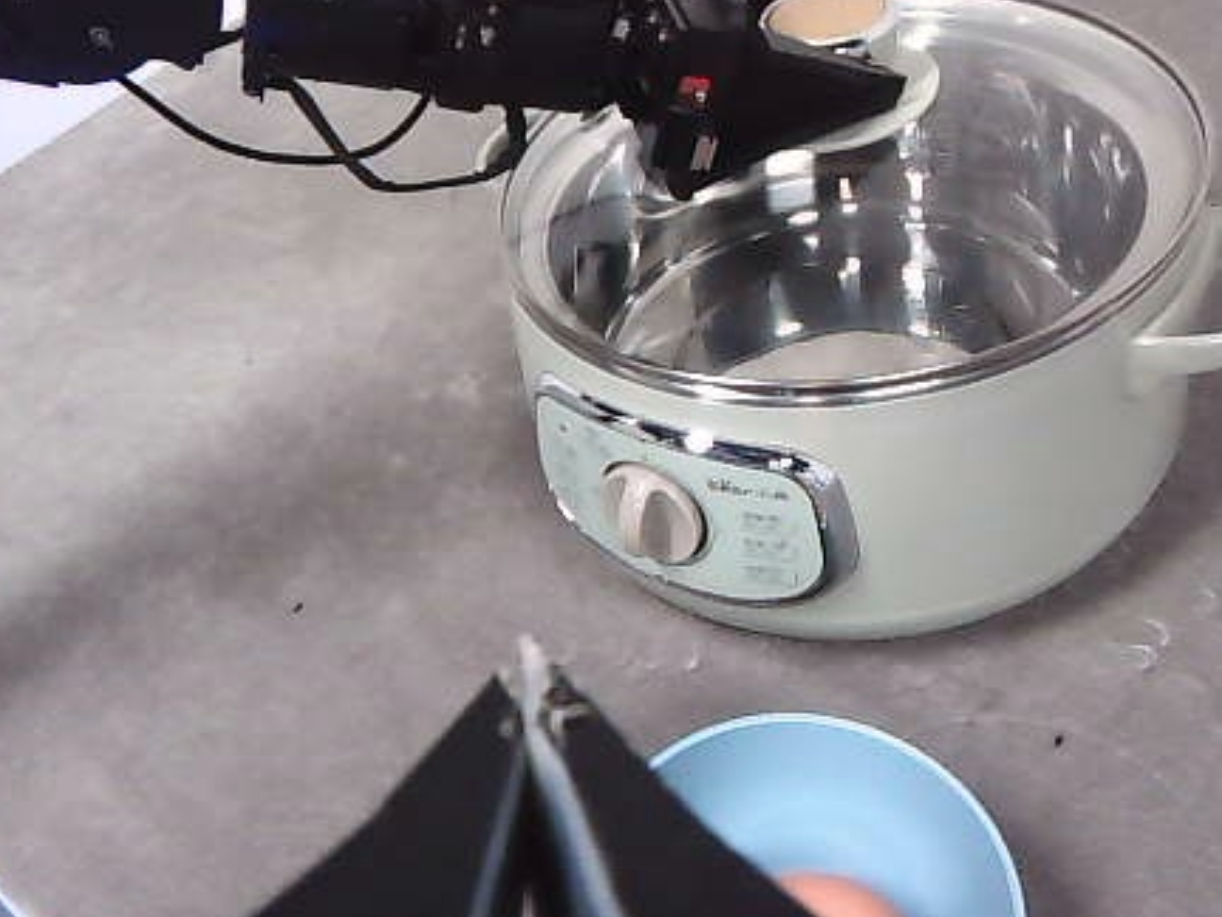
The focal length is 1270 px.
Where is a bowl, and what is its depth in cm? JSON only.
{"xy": [736, 782], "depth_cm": 40.1}
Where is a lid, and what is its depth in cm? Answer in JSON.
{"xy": [994, 123], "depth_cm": 49.1}
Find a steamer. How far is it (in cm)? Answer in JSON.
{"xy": [878, 491], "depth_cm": 38.9}
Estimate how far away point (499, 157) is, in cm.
52.4
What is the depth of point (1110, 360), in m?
0.379
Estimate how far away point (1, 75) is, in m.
0.338
